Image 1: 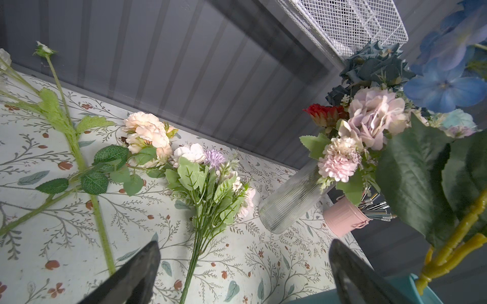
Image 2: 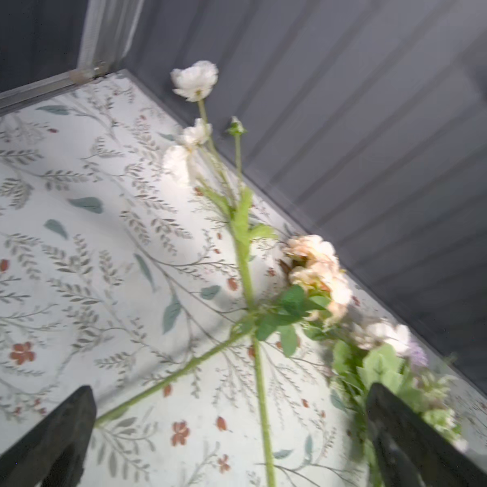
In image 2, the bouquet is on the right.
